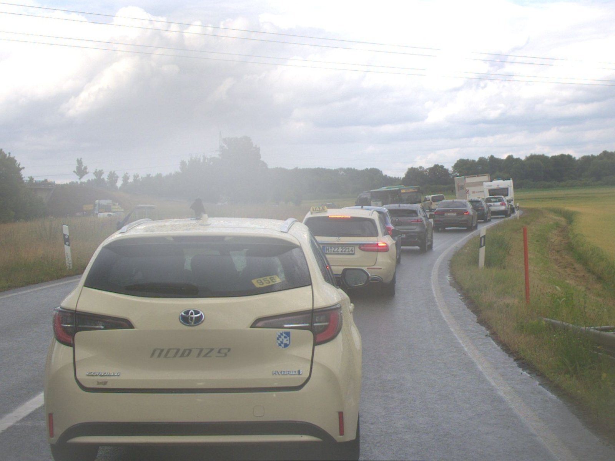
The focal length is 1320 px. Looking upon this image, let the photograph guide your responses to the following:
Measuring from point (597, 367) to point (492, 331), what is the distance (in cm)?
479

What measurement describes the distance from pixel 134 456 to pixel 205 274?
1.17m

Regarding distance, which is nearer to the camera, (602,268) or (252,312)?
(252,312)

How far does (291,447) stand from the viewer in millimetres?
6637

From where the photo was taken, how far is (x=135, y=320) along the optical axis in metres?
6.55

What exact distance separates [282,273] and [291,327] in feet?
1.84

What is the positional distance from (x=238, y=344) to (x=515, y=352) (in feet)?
24.9

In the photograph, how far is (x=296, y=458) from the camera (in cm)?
671

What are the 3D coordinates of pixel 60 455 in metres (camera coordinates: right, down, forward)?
(-1.25, 1.14, 6.73)

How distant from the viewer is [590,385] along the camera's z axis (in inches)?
421

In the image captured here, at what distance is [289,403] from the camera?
6517 mm

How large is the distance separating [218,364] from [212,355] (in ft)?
0.32

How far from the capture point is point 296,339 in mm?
6557

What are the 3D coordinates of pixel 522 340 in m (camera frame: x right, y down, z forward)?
(2.29, 1.17, 14.03)

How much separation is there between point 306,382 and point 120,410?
928mm

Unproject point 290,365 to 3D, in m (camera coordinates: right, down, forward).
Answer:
(-0.09, 0.67, 6.54)

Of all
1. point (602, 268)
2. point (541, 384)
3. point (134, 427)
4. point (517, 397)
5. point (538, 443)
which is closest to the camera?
point (134, 427)

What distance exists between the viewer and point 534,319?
16738 millimetres

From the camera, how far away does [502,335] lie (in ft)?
50.4

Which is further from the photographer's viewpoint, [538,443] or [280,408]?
[538,443]

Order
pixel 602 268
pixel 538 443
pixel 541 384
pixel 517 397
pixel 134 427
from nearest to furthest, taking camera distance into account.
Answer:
pixel 134 427
pixel 538 443
pixel 517 397
pixel 541 384
pixel 602 268

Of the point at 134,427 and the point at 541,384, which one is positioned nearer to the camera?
the point at 134,427

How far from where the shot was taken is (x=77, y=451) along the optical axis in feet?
21.7
